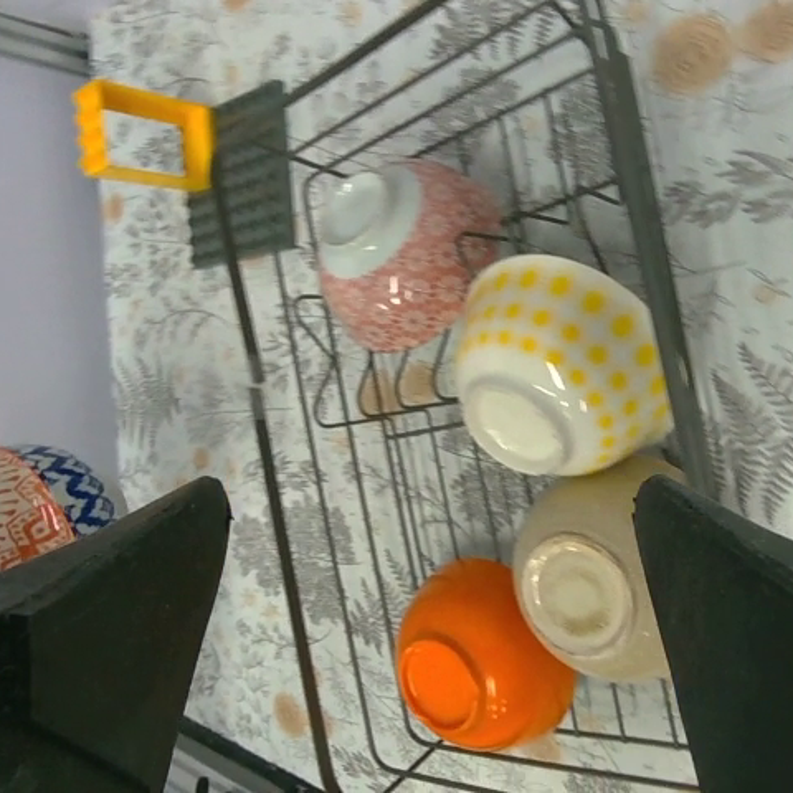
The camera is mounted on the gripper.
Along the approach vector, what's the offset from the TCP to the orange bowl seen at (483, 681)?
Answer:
50 mm.
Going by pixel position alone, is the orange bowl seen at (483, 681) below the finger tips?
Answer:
Yes.
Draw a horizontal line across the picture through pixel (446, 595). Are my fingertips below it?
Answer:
No.
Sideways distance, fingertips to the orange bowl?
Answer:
27 mm to the right.
